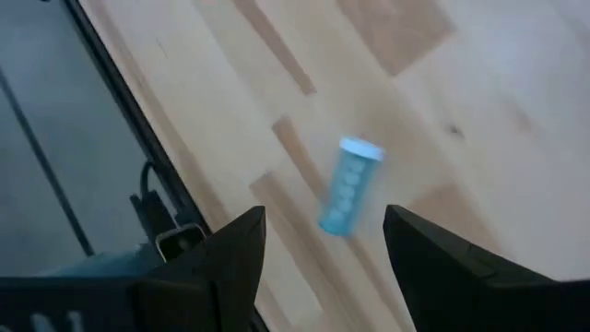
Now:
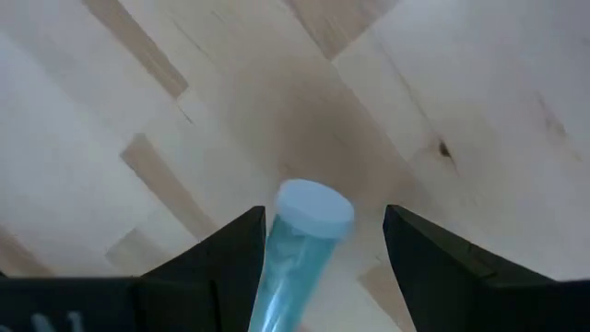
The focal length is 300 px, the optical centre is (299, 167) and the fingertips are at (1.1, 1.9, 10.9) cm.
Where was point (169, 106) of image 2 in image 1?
[302, 100]
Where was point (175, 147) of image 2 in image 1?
[303, 122]
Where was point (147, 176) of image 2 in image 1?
[283, 139]
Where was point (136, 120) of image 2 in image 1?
[283, 105]
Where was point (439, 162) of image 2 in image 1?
[450, 136]
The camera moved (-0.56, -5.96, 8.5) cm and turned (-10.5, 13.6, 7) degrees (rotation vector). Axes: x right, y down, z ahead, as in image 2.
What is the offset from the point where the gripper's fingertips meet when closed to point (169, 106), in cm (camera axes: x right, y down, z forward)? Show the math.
Same point in image 1: (302, 100)
Lens distortion: small
Without the rotation = (302, 100) rotated by (10.5, -13.6, -7) degrees = (215, 41)
Parallax in y = 41 - 106 = -65 px
Pixels from centre = 41 - 167 = -126 px
Depth = (focal length · move down - pixels from centre · move ahead) / parallax = (300 · (-5.96) - (-126) · 8.5) / (-65) = (-1788 - (-1071)) / (-65) = -717 / (-65) = 11.0 cm
Right of the camera = (x - centre x) · depth / focal length = (169 - 299) · 11.0 / 300 = -4.8 cm
Down from the camera = (y - centre y) · depth / focal length = (106 - 167) · 11.0 / 300 = -2.2 cm
From the fingertips = (right, down, depth) - fingertips = (-4.8, -2.2, 11.0) - (1.1, 1.9, 10.9) = (-5.9, -4.1, 0.1) cm
Between the fingers? no
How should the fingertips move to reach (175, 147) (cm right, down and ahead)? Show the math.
Same point in image 1: (303, 122)
Lens distortion: small
Without the rotation = (303, 122) rotated by (10.5, -13.6, -7) degrees = (219, 66)
Parallax in y = 66 - 147 = -81 px
Pixels from centre = 66 - 167 = -101 px
Depth = (focal length · move down - pixels from centre · move ahead) / parallax = (300 · (-5.96) - (-101) · 8.5) / (-81) = (-1788 - (-858.5)) / (-81) = -929.5 / (-81) = 11.5 cm
Right of the camera = (x - centre x) · depth / focal length = (175 - 299) · 11.5 / 300 = -4.8 cm
Down from the camera = (y - centre y) · depth / focal length = (147 - 167) · 11.5 / 300 = -0.8 cm
From the fingertips = (right, down, depth) - fingertips = (-4.8, -0.8, 11.5) - (1.1, 1.9, 10.9) = (-5.9, -2.7, 0.6) cm
Between the fingers? no
